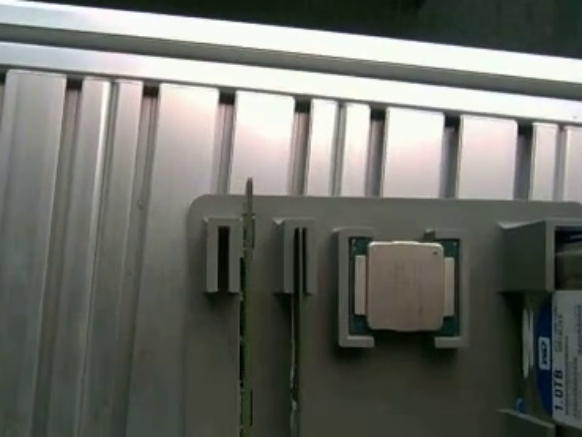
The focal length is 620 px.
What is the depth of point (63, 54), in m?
0.32
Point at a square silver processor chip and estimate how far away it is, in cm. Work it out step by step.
Pixel: (406, 287)
Edge pixels: (406, 242), (406, 330)
Size in pixels = 330 - 242 = 88 px
Real size ≈ 4.3 cm
Distance = focal length · real size / size in pixels = 620 · 4.3 / 88 = 30.3 cm
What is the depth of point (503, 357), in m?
0.32
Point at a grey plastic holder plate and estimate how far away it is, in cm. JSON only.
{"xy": [401, 409], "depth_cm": 31.3}
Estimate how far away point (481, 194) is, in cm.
32.6
